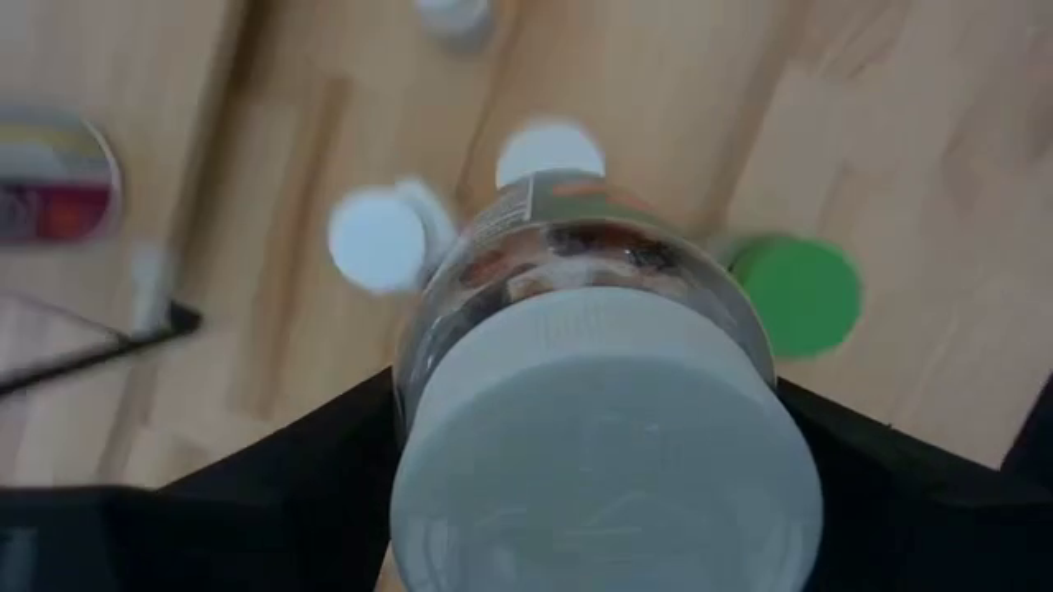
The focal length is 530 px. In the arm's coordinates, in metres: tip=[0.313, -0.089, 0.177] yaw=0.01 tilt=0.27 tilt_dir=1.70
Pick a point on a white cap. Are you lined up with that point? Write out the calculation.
White cap: at (494, 383)
Spot straight below the gripper: (579, 393)
Error right in the image ≈ -0.012 m
Error up in the image ≈ 0.014 m
Image right, in the arm's axes = (cos(yaw), sin(yaw)) = (cos(0.01), sin(0.01)) = (1.000, 0.010)
Image up, in the arm's axes = (-sin(yaw), cos(yaw)) = (-0.010, 1.000)
Move = error right × image right + error up × image up = -0.012 × (1.000, 0.010) + 0.014 × (-0.010, 1.000) = (-0.012, 0.014) m
Target = tip + move = (0.313, -0.089) + (-0.012, 0.014) = (0.301, -0.075) m
Length of the move = √((-0.012)² + 0.014²) = 0.018 m
Lined up (within 0.02 m)? 0.018 < 0.02, so yes
